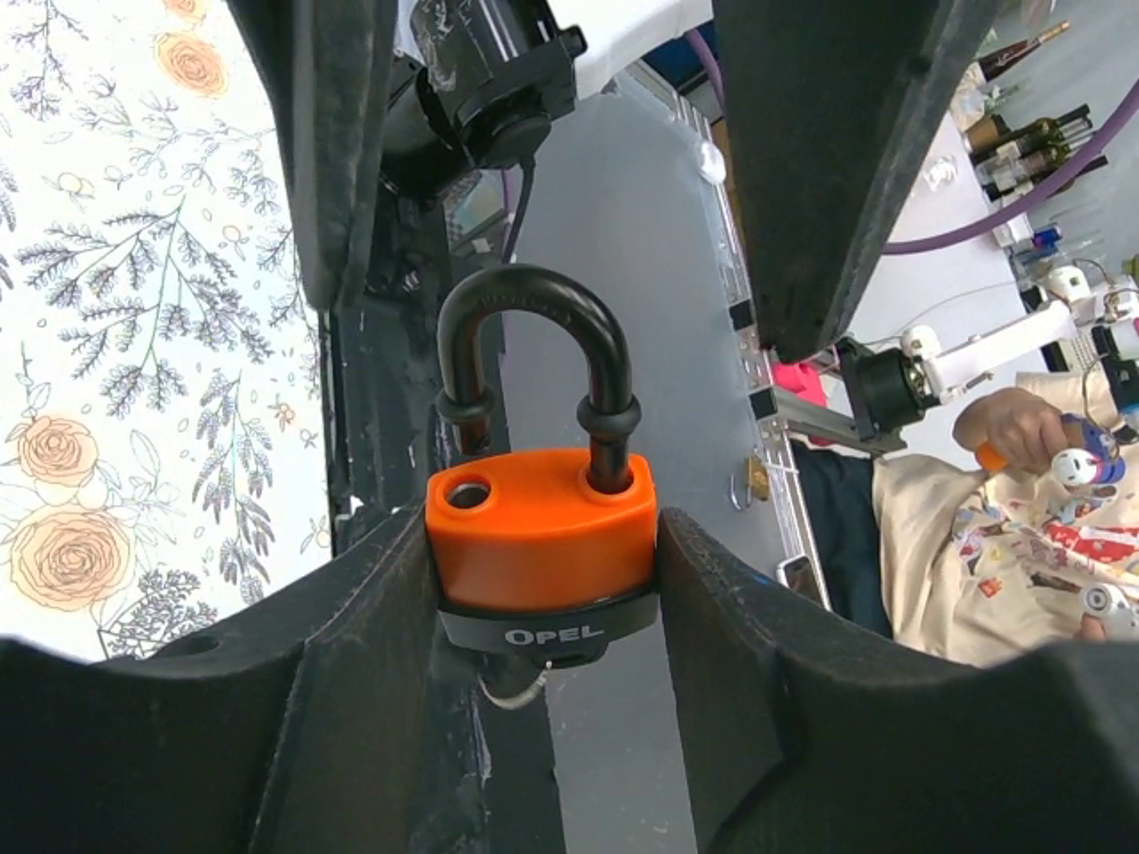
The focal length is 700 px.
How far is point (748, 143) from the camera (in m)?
0.114
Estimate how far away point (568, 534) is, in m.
0.123
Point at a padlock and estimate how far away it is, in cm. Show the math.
Pixel: (543, 534)
Edges: (457, 467), (647, 464)
Size in the image = sqrt((647 - 457)^2 + (467 - 464)^2) = 190 px
True size: about 3.6 cm
Distance = focal length * true size / size in the image = 700 * 3.6 / 190 = 13.3 cm
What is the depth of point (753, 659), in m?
0.075
